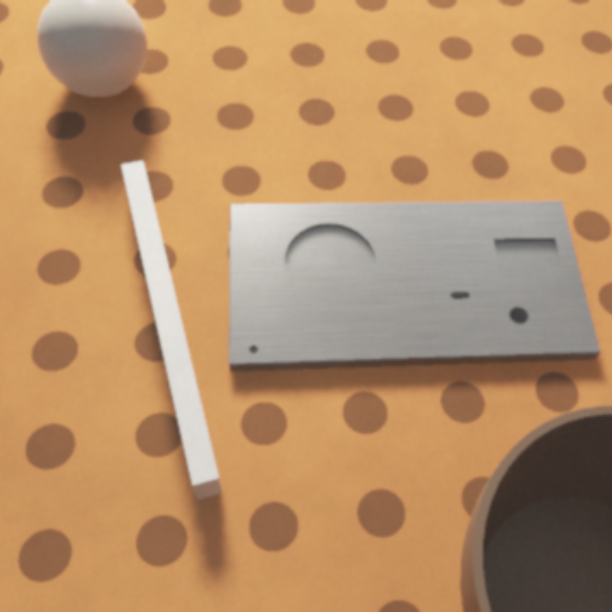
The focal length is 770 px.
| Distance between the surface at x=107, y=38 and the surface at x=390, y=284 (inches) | 8 |
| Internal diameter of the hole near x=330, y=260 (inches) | 2 |
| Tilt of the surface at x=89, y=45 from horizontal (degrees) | 51 |
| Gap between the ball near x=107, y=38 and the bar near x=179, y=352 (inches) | 2 |
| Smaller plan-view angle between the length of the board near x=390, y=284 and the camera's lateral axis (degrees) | 2 |
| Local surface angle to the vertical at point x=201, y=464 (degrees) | 90 |
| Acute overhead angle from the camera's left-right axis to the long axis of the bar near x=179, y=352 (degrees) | 74 |
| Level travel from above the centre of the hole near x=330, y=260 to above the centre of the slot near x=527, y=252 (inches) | 4 |
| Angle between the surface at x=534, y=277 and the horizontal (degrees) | 0 |
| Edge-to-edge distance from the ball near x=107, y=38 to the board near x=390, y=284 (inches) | 4 |
